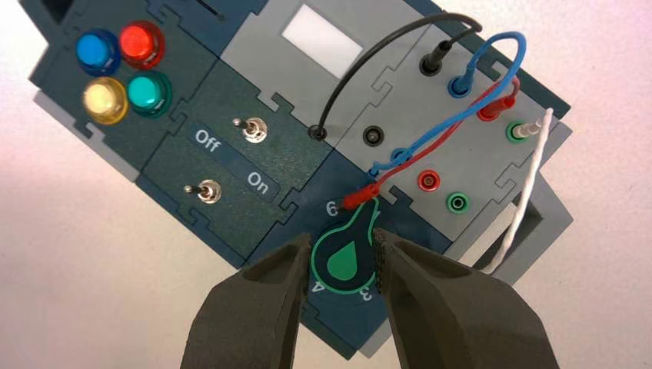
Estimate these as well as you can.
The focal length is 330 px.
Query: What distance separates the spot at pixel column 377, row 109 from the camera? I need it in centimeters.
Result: 21.1 cm
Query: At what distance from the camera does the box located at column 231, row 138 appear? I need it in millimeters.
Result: 223 mm
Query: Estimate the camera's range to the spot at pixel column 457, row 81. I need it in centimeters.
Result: 19.6 cm
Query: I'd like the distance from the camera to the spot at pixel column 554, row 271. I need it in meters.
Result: 0.288 m
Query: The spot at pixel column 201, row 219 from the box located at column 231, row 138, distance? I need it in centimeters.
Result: 6.1 cm
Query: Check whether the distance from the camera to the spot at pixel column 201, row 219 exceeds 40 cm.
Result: No
